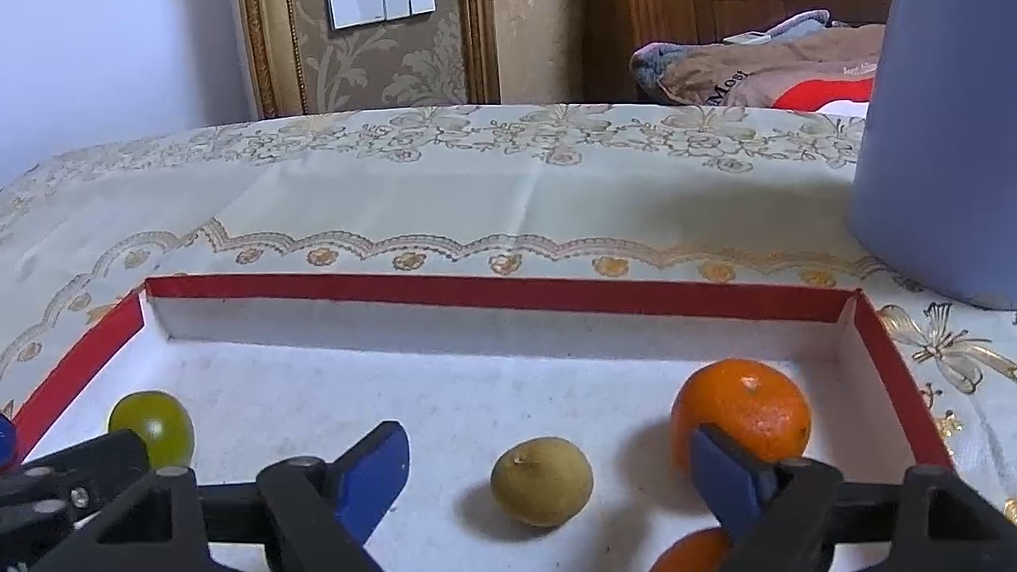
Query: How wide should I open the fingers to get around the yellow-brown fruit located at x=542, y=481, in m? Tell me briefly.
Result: Somewhere near 0.029m.
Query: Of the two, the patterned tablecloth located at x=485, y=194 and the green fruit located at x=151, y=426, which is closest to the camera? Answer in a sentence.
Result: It's the green fruit.
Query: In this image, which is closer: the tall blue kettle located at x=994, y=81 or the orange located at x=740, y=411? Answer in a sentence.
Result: The orange is nearer.
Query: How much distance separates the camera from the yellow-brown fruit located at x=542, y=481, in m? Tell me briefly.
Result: Close to 0.165m.
